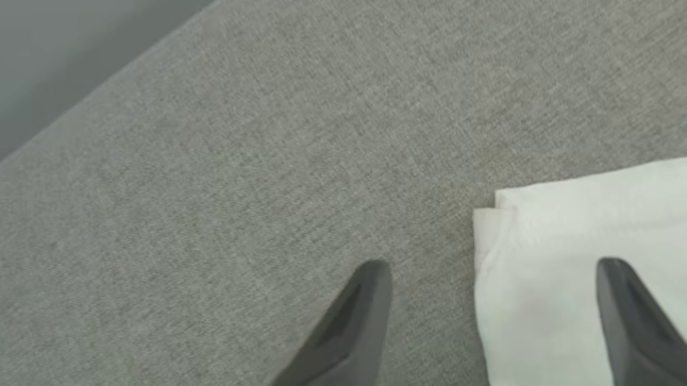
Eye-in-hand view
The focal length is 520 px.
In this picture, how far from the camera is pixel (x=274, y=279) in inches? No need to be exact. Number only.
6
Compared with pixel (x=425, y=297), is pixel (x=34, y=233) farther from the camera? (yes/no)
Yes.
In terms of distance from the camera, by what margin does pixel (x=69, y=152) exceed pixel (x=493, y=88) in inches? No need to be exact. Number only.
2
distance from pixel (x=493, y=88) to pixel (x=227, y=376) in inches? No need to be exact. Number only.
5
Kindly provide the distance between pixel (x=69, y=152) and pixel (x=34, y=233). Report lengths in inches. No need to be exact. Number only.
1
